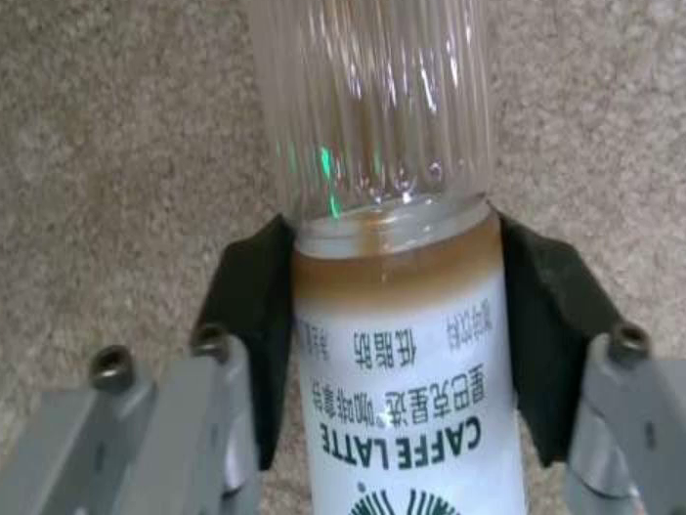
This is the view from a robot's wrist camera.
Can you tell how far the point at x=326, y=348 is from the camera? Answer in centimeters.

approx. 9.6 centimeters

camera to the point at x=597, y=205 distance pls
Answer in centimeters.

approx. 13.4 centimeters

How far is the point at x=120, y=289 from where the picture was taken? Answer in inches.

approx. 5.2 inches

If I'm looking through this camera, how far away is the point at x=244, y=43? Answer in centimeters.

approx. 12.1 centimeters

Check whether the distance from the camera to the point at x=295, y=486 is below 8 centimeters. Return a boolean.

false

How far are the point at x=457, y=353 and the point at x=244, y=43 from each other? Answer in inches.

approx. 3.1 inches

